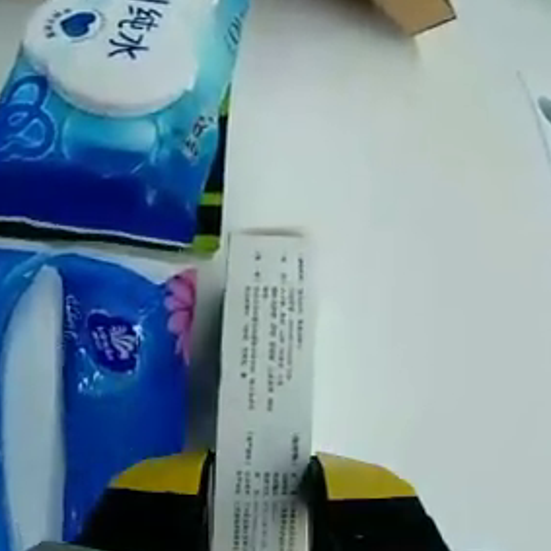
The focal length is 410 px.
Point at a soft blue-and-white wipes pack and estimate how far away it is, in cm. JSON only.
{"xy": [98, 137], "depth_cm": 12.8}
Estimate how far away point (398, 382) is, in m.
0.19
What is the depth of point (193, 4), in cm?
14.8
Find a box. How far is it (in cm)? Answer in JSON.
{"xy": [257, 550], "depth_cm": 8.9}
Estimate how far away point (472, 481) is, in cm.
18.7
